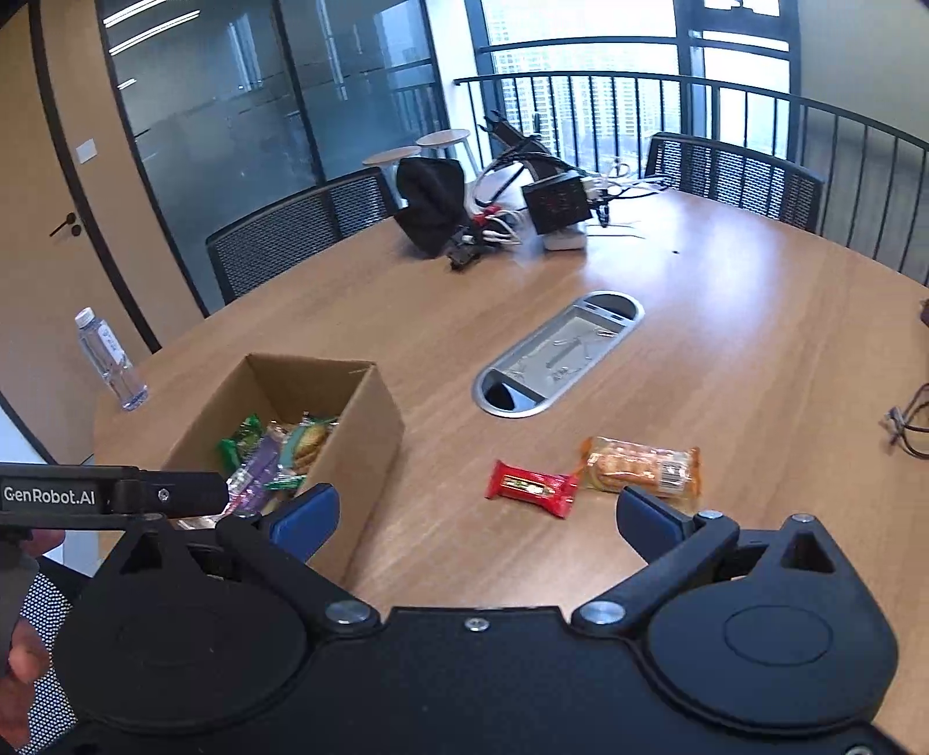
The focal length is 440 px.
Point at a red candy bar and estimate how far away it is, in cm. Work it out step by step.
Pixel: (532, 486)
Opposite edges: (491, 474), (574, 498)
Apparent span = √((574 − 491)² + (498 − 474)²) = 86 px
Physical span ≈ 7.2 cm
Depth = focal length × physical span ÷ apparent span = 440 × 7.2 ÷ 86 = 36.8 cm
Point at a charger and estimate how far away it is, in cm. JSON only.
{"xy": [558, 203], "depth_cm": 58.1}
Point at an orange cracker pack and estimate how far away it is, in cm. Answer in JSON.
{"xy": [641, 467], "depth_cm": 32.0}
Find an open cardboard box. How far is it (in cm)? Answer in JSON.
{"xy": [372, 429], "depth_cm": 33.8}
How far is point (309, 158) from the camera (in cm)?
184.6
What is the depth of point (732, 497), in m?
0.31
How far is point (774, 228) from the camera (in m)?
0.64
